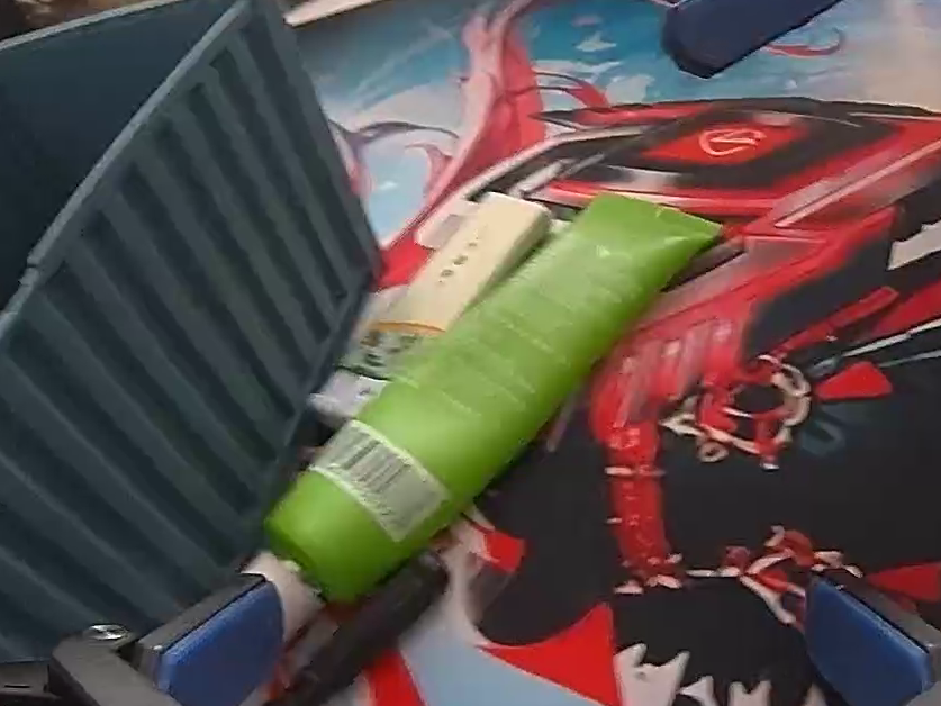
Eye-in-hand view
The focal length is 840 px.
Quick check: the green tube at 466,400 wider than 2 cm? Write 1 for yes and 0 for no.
1

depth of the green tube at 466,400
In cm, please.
18.5 cm

